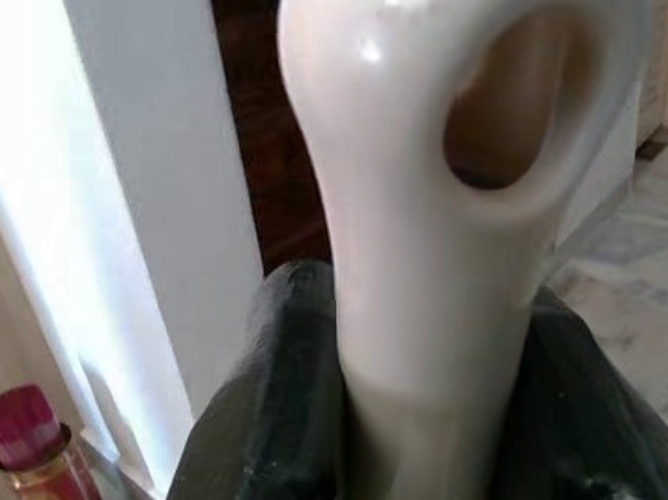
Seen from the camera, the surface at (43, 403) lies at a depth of 92 centimetres.
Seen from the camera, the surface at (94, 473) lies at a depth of 118 centimetres.
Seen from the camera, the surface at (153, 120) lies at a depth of 61 centimetres.
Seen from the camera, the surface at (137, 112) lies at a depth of 60 centimetres.
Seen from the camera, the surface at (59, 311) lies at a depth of 93 centimetres.
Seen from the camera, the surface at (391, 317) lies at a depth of 6 centimetres.
